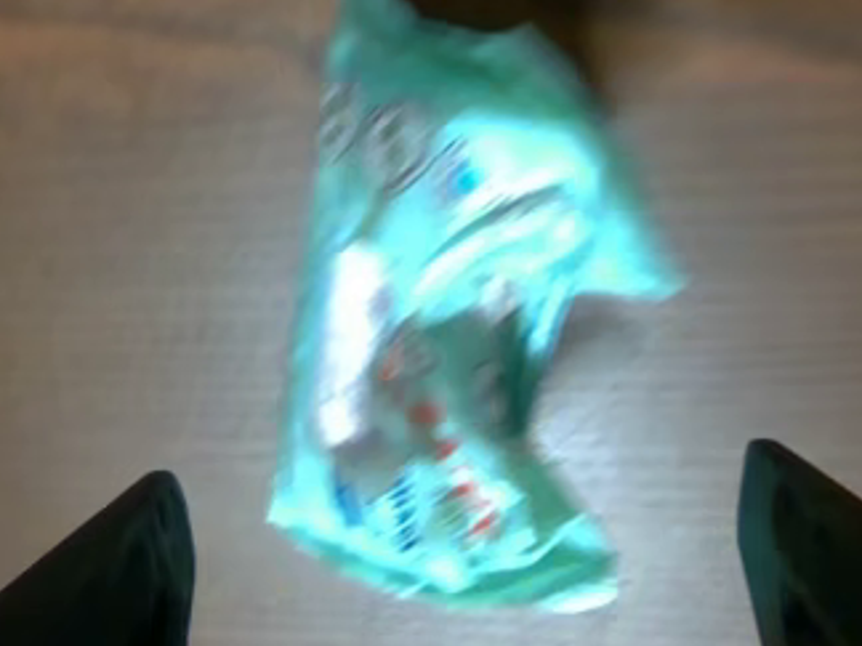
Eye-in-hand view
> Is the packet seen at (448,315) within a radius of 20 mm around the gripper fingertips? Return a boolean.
False
